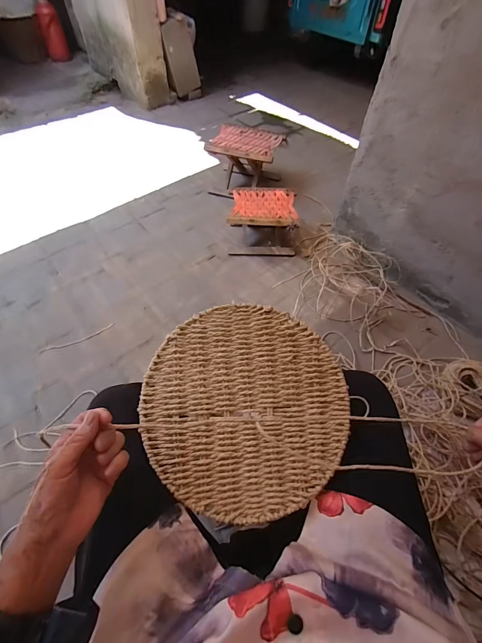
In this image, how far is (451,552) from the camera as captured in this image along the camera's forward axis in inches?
29.27

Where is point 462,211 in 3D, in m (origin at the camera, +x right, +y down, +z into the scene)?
(0.685, -0.340, 0.971)

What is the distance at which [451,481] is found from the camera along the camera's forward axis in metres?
0.85

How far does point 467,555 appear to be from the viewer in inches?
29.92

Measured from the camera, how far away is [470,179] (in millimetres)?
904

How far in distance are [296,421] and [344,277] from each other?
100.1 cm

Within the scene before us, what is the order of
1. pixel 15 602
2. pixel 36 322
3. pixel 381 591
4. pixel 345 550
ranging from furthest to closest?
pixel 36 322, pixel 345 550, pixel 381 591, pixel 15 602

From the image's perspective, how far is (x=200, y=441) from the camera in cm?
41.5

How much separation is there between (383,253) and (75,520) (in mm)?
1316

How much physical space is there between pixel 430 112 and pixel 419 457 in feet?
3.16

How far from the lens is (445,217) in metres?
1.02

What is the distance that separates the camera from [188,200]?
158.6 centimetres

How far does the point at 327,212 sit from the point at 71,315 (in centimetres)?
129.1

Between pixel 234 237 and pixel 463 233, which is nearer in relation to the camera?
pixel 463 233

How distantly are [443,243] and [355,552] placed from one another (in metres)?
1.05

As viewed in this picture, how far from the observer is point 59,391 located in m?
0.99

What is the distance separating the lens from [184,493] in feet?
1.30

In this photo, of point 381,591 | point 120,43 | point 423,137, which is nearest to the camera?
point 381,591

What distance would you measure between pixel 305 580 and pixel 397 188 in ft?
3.90

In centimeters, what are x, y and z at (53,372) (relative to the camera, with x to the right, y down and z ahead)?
(-61.3, 16.7, 102.5)

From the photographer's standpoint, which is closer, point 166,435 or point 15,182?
point 166,435

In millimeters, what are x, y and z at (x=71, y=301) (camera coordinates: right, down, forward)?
(-644, -76, 1194)

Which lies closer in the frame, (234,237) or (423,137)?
(423,137)
